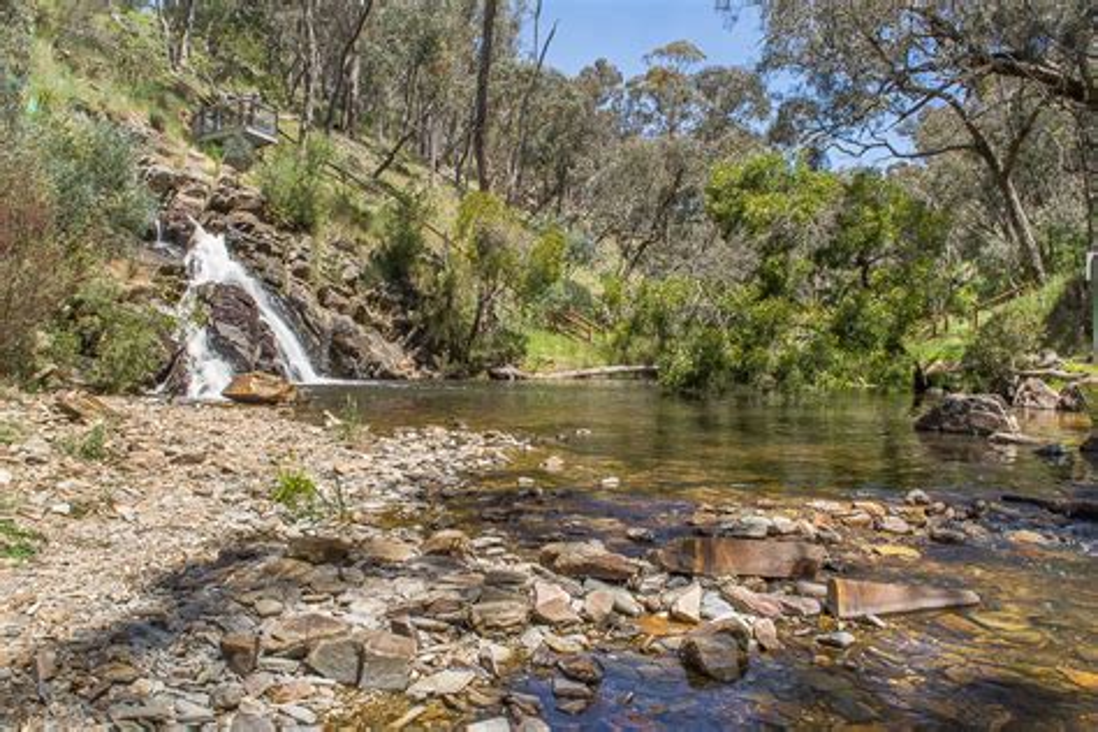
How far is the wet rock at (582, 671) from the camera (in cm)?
412.1
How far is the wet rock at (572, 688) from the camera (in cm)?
394.9
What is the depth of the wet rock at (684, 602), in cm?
489.8
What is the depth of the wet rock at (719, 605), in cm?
502.9
